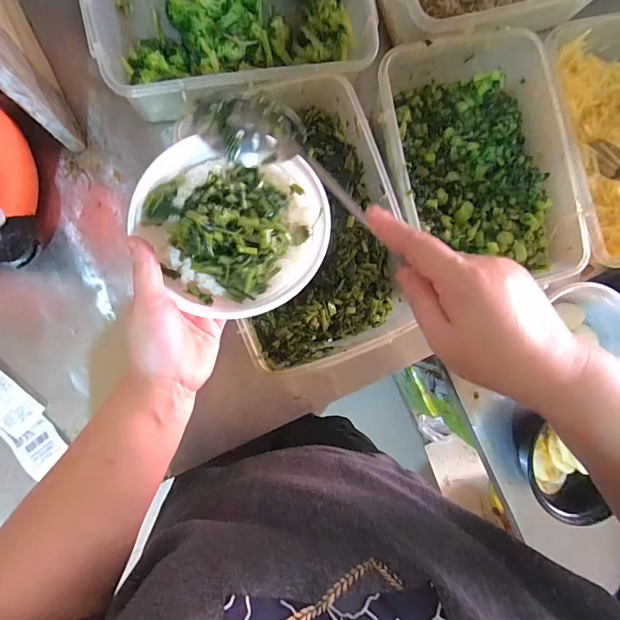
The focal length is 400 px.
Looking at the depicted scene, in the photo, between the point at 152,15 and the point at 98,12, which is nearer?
the point at 98,12

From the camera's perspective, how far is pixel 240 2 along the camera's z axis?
1.658 feet

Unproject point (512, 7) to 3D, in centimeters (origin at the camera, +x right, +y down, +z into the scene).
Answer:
(23.5, -35.0, 46.0)

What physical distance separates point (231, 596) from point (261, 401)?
29.8cm

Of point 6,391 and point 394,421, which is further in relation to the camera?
point 394,421

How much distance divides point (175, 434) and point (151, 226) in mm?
174

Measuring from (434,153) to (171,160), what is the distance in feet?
1.15

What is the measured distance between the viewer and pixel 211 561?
0.820 feet

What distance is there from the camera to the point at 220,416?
0.51m

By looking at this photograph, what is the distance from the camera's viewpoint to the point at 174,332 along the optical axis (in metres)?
0.32

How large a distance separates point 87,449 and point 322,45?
1.701 ft

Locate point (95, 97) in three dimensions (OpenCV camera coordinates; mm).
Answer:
(-261, -258, 481)

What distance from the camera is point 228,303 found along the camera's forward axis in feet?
1.13

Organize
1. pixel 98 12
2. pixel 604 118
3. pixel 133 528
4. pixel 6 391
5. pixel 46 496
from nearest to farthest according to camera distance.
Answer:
pixel 46 496 → pixel 133 528 → pixel 98 12 → pixel 6 391 → pixel 604 118

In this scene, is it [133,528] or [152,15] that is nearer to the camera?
[133,528]

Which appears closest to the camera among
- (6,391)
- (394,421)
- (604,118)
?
(6,391)

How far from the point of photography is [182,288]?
33.9cm

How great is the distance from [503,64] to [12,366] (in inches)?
28.69

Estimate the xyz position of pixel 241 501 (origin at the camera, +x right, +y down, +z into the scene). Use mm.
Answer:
(-60, 170, 352)

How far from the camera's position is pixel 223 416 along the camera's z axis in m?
0.51

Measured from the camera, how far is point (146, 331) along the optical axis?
12.01 inches

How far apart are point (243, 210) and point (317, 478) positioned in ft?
0.78

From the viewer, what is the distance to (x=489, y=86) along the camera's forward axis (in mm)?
530
